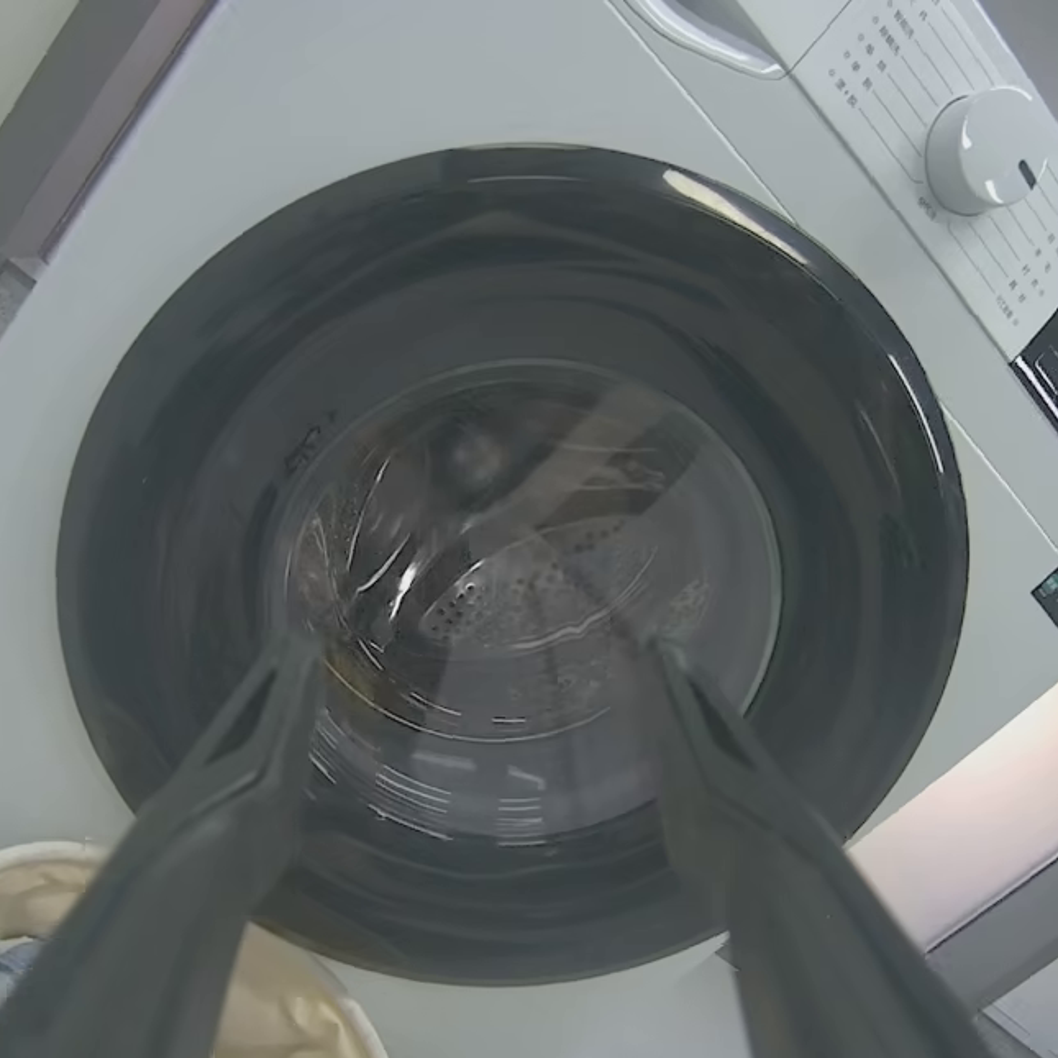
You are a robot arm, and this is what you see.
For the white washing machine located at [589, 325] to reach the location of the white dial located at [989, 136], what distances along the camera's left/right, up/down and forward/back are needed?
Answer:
18.5 centimetres right, 8.5 centimetres up, 2.0 centimetres back
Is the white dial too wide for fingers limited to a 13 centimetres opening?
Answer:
no
